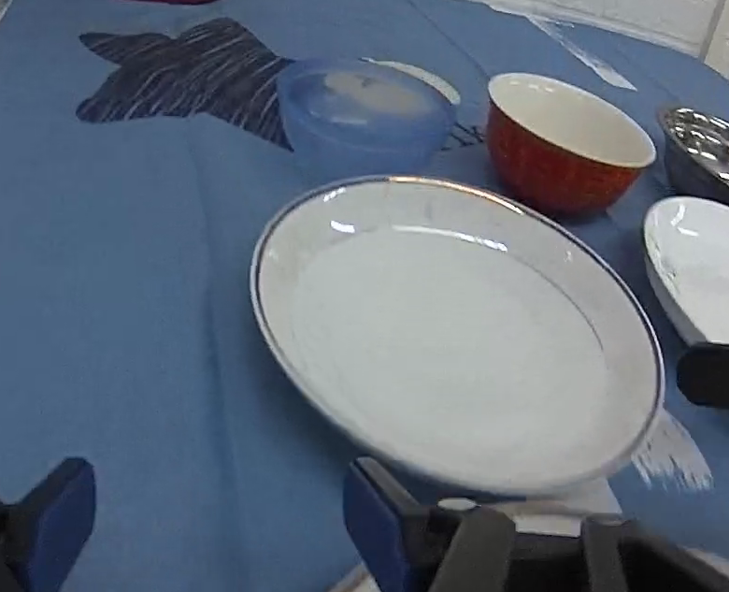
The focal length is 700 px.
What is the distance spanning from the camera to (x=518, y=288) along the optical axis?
1.068 ft

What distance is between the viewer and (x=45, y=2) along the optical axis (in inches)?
20.82

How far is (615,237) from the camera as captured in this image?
409mm

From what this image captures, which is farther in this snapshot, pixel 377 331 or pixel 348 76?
pixel 348 76

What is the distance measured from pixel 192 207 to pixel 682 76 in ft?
2.185

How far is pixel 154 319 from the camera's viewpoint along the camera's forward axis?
274 millimetres

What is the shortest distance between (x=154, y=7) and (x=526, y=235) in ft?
1.300

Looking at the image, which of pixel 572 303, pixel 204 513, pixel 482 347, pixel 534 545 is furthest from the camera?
pixel 572 303

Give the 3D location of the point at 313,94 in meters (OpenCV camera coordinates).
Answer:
(-0.027, -0.115, 0.390)

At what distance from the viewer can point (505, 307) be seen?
1.038 feet

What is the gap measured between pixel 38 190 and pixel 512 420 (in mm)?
249

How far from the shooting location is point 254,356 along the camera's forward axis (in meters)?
0.271

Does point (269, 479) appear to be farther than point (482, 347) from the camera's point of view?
No

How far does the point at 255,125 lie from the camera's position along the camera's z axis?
0.414m

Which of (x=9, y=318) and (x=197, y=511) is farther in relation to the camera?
(x=9, y=318)

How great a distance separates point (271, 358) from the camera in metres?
0.272

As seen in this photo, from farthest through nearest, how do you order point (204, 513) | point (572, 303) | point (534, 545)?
1. point (572, 303)
2. point (204, 513)
3. point (534, 545)

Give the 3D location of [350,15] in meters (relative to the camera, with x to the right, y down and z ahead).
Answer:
(-0.006, -0.262, 0.621)

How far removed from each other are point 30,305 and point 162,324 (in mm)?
56

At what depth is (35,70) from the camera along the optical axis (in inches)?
16.64

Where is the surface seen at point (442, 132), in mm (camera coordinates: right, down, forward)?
(44, -88, 373)

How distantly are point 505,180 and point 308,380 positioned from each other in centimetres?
23.7

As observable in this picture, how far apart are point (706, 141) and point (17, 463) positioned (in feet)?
1.701
